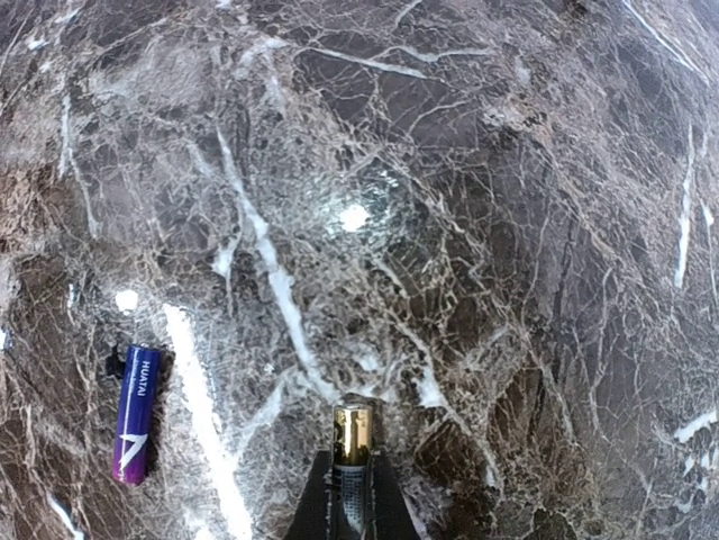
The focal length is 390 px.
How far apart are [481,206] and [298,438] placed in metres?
0.09

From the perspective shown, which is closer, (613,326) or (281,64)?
(613,326)

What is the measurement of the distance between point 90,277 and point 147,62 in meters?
0.09

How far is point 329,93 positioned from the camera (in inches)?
4.92

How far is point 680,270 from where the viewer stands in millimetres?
107

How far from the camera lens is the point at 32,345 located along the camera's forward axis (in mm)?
107

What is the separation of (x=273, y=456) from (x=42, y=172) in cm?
14.6

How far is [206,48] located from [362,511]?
0.17 meters

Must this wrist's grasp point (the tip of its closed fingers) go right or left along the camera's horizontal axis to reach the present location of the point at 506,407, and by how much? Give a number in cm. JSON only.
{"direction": "right", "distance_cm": 4.5}

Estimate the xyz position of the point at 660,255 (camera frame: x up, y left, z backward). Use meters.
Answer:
(0.006, -0.113, -0.108)

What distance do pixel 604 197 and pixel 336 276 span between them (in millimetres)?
98

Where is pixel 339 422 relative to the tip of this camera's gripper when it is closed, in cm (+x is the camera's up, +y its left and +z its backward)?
(1.1, 0.3, -0.4)

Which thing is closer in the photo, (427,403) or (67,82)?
(427,403)

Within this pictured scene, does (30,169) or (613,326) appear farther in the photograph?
(30,169)

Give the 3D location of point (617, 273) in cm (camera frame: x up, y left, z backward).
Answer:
(-0.1, -9.0, -10.7)

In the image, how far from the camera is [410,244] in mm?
112

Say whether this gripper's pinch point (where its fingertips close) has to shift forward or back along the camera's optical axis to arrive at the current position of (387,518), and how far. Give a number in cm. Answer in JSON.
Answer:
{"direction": "back", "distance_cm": 3.1}

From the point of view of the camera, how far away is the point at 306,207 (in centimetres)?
11.5

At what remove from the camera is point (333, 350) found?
10.6 centimetres

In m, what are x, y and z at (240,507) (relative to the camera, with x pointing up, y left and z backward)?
(-0.069, 0.032, -0.095)

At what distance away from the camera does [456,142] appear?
119 mm

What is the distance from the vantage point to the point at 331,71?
0.13 m

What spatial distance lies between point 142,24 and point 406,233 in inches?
6.35

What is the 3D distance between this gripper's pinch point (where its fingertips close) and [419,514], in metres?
0.03

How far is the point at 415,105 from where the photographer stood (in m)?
0.12
